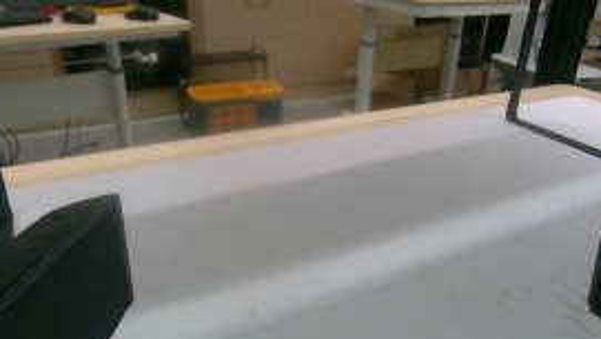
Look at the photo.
* **point (300,25) z-depth:** 234.5 cm
* **point (460,333) camera distance:** 28.3 cm
* **Euclidean point (273,249)–point (331,196):** 9.9 cm
* **Euclidean point (460,333)–point (296,76):** 225.0 cm
* **range point (426,238) to point (300,25):** 211.0 cm
* **point (296,76) z distance from camera:** 245.6 cm
* **point (331,196) distance to camera:** 43.6 cm
